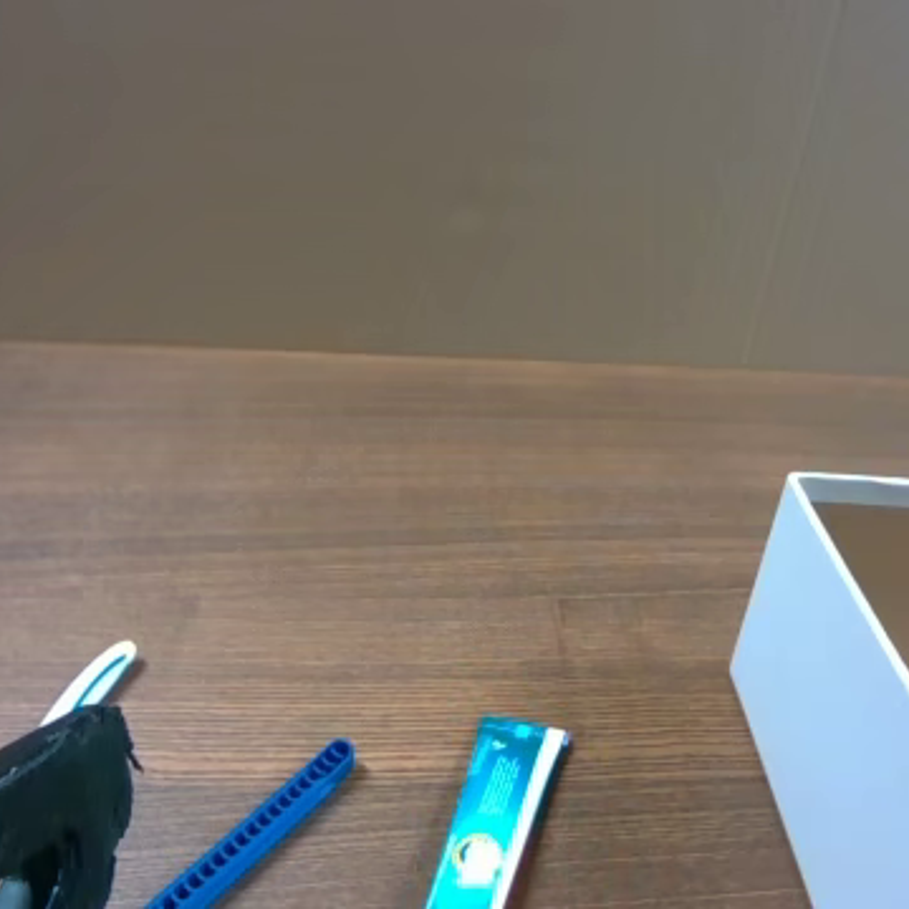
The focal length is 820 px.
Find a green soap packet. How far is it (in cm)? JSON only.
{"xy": [518, 748], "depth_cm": 29.9}
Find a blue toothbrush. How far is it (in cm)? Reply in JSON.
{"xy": [301, 796], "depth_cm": 27.1}
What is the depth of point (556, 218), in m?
0.569
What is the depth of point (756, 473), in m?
0.509
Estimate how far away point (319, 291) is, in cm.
58.0
